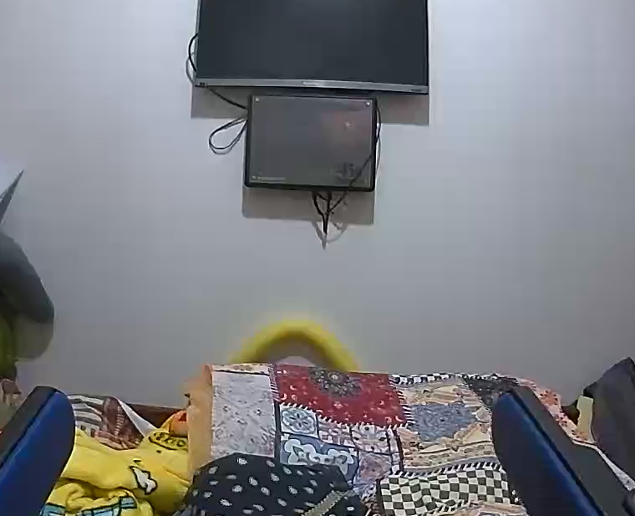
How much is the distance from the spot at (65, 155) to the spot at (6, 21)?
A. 62cm
B. 33cm
A
What's the as-the-crow-flies distance from the spot at (535, 168) to the spot at (191, 161)?
A. 114cm
B. 337cm
C. 66cm
D. 196cm
A
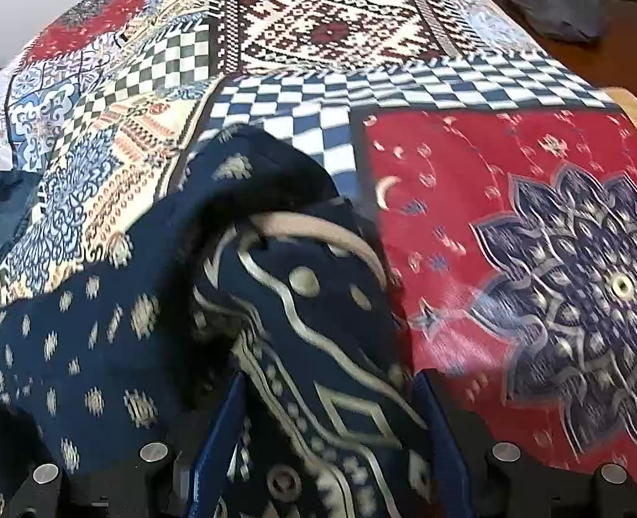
How much is the distance from the spot at (310, 4) to the spot at (61, 194)?
A. 10cm
B. 29cm
C. 17cm
B
What's the as-the-crow-flies distance from the spot at (518, 125) to the spot at (193, 479)?
A. 5cm
B. 19cm
C. 3cm
D. 10cm
B
